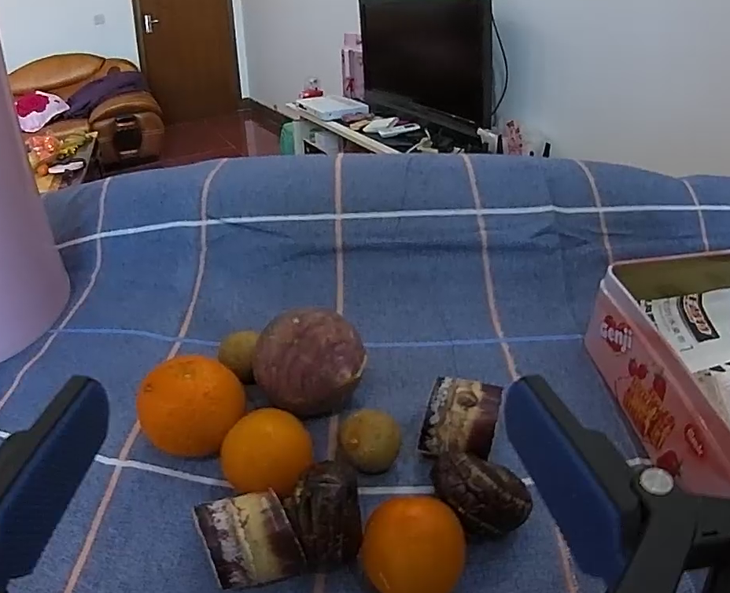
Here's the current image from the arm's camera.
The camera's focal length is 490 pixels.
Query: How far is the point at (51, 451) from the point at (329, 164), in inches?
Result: 11.1 in
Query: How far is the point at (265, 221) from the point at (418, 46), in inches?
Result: 63.1 in
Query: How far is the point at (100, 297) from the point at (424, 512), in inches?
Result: 10.1 in
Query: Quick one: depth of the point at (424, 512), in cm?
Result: 14.4 cm
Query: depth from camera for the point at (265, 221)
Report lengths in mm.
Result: 304 mm
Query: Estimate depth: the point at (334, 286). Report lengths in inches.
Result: 11.4 in
